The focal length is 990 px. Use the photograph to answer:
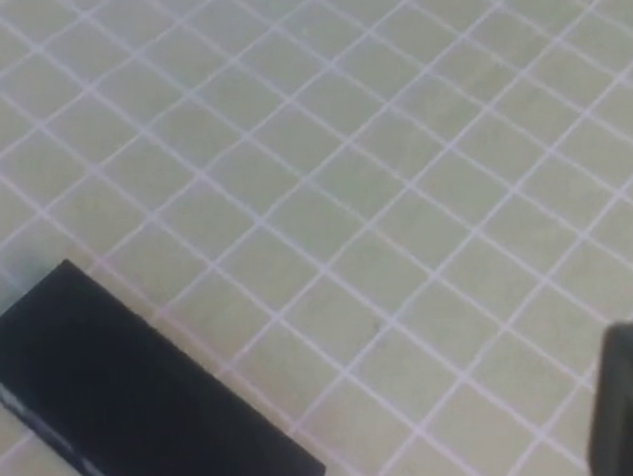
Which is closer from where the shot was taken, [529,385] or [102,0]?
[529,385]

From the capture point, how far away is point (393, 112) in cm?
65.0

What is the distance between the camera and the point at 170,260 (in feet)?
1.89

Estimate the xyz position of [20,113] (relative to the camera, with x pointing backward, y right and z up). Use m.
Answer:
(-0.633, -0.189, 0.080)

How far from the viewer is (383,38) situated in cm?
68.9

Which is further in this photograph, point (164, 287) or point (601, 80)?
point (601, 80)

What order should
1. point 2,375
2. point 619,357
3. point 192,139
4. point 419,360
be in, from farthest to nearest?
point 192,139 > point 419,360 > point 2,375 > point 619,357

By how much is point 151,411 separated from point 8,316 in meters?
0.09

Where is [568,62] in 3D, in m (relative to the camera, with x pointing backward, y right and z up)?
(-0.682, 0.172, 0.120)

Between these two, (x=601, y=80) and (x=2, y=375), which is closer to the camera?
(x=2, y=375)

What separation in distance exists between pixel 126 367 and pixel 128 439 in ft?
0.12

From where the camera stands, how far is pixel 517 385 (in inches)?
21.16

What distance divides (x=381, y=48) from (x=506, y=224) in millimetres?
163

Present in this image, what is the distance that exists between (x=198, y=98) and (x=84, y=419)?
25.8 cm

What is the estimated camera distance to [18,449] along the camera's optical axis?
19.54 inches

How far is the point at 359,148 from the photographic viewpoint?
63.1 centimetres

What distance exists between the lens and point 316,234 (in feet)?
1.94

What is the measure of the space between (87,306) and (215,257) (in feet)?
0.34

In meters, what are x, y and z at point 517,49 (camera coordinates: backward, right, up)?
(-0.688, 0.139, 0.130)

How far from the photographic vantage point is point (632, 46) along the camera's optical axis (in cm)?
69.4

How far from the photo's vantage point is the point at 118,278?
56.5cm

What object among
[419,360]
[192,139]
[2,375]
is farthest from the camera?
[192,139]

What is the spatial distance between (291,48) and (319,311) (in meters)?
0.21
